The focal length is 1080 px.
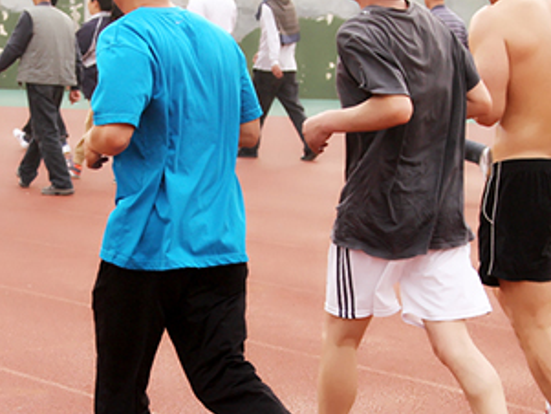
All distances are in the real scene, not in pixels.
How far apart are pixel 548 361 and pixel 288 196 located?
21.3 ft

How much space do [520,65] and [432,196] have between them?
70 cm

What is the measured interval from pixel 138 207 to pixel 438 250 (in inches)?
39.5

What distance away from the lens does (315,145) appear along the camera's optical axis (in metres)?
3.46

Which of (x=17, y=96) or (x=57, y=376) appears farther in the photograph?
(x=17, y=96)

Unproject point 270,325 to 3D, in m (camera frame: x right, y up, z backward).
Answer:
(-0.03, -0.66, -6.02)

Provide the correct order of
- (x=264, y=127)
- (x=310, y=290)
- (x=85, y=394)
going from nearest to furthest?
(x=85, y=394)
(x=310, y=290)
(x=264, y=127)

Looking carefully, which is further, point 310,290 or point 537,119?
point 310,290

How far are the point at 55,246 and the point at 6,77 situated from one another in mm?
15358

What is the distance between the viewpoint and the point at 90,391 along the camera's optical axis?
4840 mm

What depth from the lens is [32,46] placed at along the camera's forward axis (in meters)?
10.1

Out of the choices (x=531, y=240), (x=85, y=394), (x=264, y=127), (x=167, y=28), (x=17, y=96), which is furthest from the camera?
(x=17, y=96)

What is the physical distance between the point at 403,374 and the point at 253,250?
9.56ft

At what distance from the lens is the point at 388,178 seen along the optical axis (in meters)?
3.39

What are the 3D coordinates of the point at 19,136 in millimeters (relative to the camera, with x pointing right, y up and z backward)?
(-3062, 842, -13016)

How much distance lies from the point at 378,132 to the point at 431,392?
6.28 ft

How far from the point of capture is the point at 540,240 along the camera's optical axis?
3788mm

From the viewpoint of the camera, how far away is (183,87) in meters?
3.09

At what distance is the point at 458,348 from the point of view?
3.45 meters

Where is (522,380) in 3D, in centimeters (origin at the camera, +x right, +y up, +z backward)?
(119, -83, -513)

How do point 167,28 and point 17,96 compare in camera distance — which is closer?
point 167,28

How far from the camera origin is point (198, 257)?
3112 mm

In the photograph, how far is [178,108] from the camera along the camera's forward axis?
308 cm
